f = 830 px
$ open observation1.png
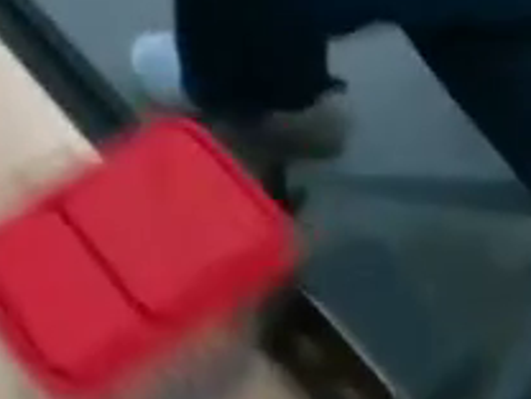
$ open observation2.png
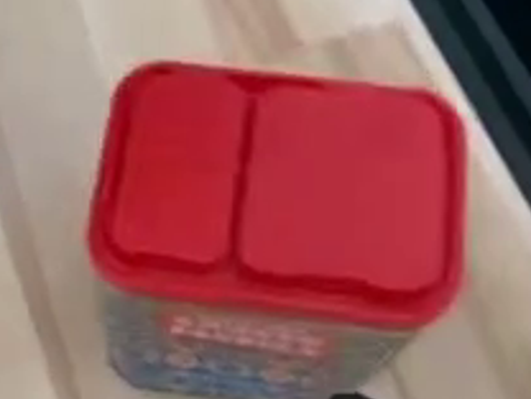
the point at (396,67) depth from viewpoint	267 mm
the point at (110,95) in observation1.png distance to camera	298 mm
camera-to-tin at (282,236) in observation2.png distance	147 mm
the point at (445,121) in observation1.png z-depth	1162 mm
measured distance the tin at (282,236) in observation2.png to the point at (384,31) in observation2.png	141 mm
